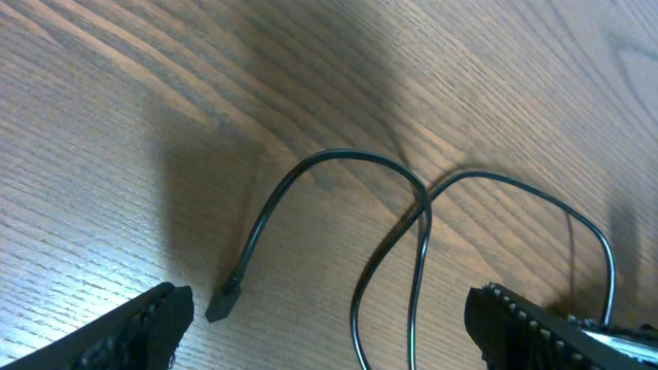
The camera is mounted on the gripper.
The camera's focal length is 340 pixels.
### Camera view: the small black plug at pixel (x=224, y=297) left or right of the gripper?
Left.

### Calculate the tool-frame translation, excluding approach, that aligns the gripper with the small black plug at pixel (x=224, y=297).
54 mm to the left / 55 mm down.

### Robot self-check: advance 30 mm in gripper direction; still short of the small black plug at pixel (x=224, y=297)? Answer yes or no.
Yes.

